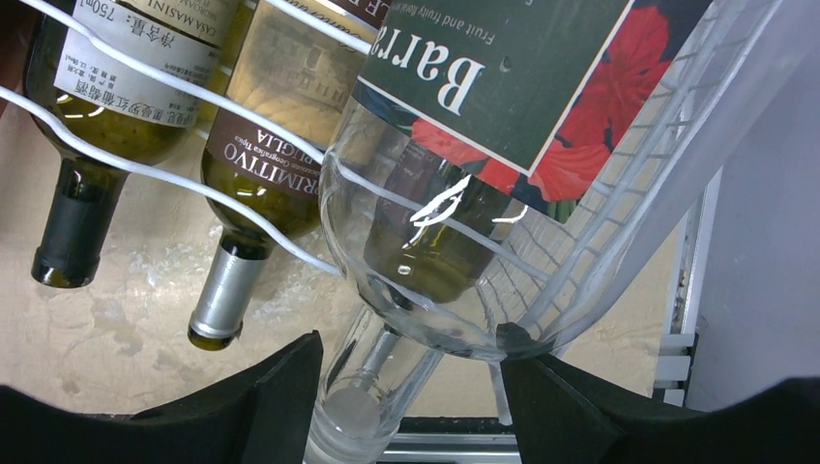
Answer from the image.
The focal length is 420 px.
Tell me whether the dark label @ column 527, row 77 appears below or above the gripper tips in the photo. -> Above.
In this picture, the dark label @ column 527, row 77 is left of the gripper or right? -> Right.
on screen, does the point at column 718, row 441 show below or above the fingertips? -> Below.
